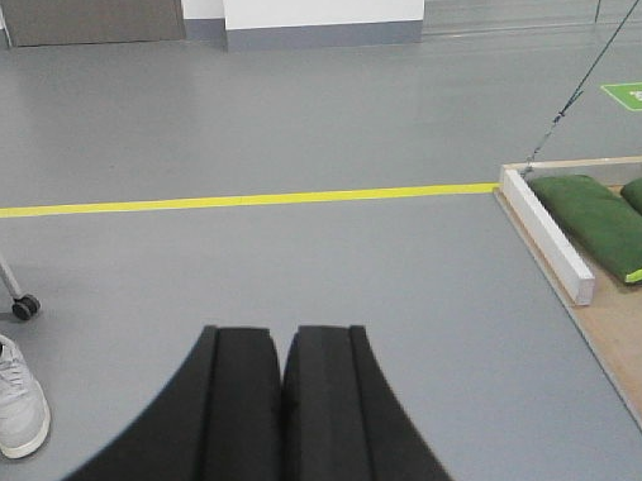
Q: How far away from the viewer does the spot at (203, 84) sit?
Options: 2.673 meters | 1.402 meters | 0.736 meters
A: 2.673 meters
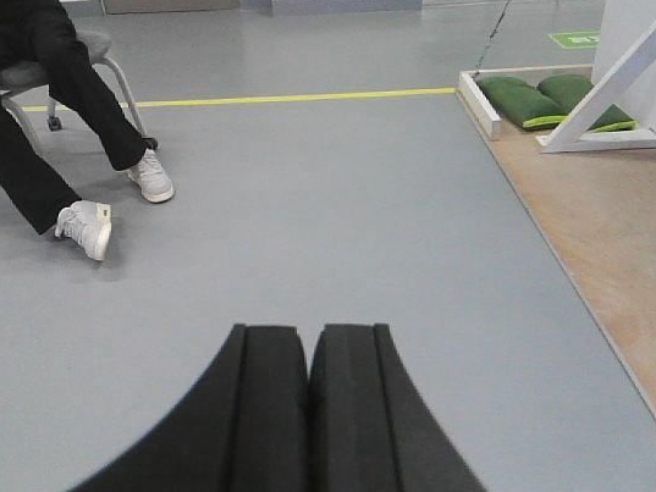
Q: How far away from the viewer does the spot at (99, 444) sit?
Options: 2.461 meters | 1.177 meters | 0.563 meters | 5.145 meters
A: 1.177 meters
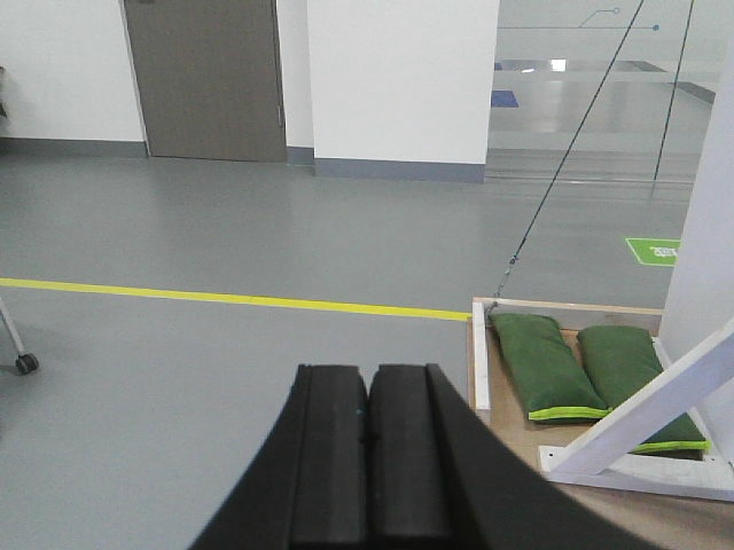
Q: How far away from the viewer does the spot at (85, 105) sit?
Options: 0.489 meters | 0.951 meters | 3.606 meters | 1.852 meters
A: 3.606 meters
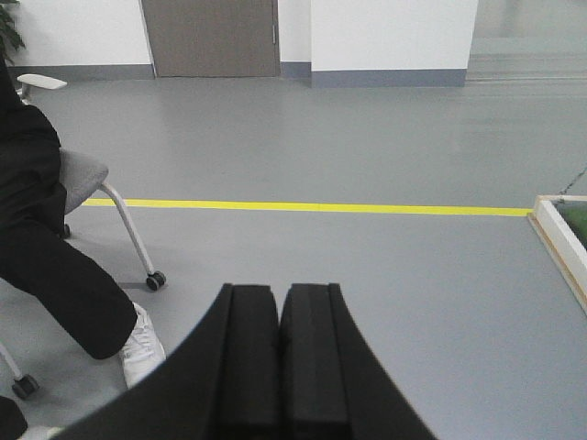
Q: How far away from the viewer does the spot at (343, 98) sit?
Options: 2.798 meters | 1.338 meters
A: 2.798 meters
